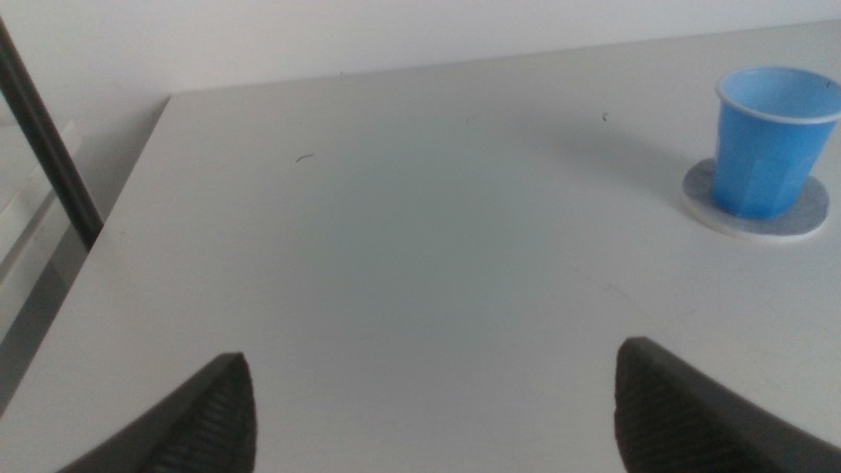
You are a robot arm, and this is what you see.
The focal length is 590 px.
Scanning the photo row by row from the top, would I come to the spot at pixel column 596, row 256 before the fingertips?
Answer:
Yes.
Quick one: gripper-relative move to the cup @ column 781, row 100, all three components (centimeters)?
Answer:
22.3 cm right, 1.8 cm up, 28.0 cm forward.
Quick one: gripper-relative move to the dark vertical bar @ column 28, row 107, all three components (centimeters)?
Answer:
26.2 cm left, 1.2 cm up, 29.8 cm forward.
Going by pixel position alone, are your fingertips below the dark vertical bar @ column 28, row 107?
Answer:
Yes.
